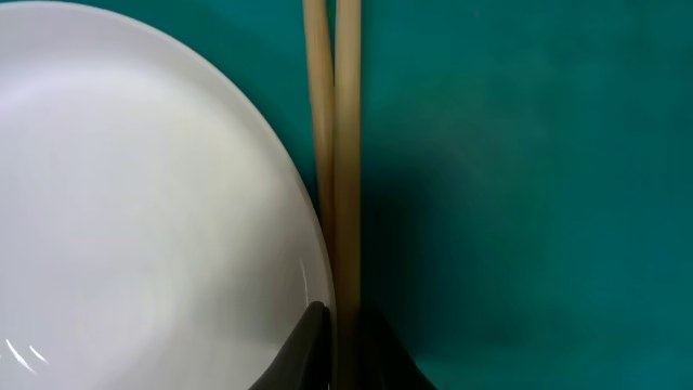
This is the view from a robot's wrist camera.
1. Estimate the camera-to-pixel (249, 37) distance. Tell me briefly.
Roughly 113 millimeters from the viewpoint.
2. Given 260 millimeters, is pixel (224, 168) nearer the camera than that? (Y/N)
Y
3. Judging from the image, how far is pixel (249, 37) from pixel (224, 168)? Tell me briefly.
About 43 millimeters.
